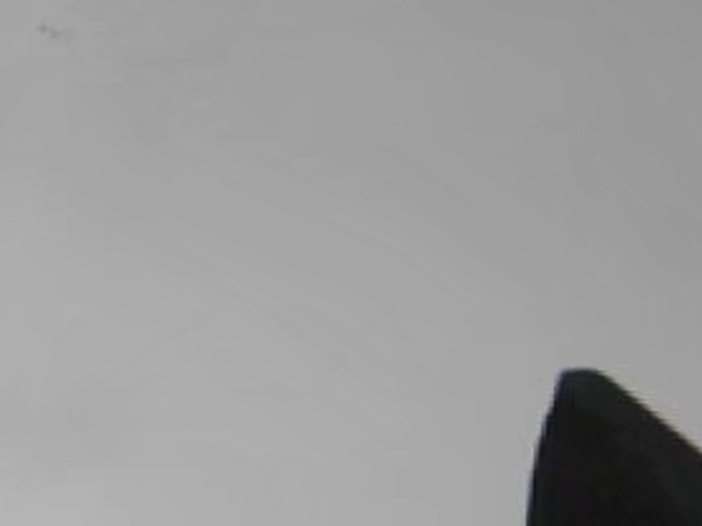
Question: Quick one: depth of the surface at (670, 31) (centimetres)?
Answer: ~45.6 centimetres

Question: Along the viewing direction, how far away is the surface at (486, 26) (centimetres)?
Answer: ~45.5 centimetres

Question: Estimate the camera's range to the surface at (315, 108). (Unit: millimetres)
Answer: ~429 millimetres

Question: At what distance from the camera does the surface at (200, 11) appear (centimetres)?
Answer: ~45.5 centimetres

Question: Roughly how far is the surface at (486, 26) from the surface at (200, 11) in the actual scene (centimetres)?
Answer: ~10.4 centimetres

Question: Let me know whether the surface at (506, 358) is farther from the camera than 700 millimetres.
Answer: Nope

